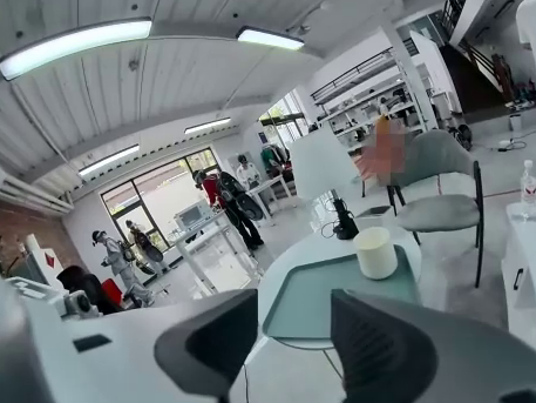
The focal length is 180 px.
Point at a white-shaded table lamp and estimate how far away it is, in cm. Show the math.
Position in the image: (324, 167)
Edge pixels: (306, 199), (357, 170)
Span in the image = √((357 − 306)² + (199 − 170)²) = 59 px
True span ≈ 17.1 cm
Depth = focal length × true span / span in the image = 180 × 17.1 / 59 = 52.2 cm
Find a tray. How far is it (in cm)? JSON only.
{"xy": [300, 311], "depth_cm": 37.1}
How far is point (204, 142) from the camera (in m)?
4.414
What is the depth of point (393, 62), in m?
2.402
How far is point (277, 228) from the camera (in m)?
3.051
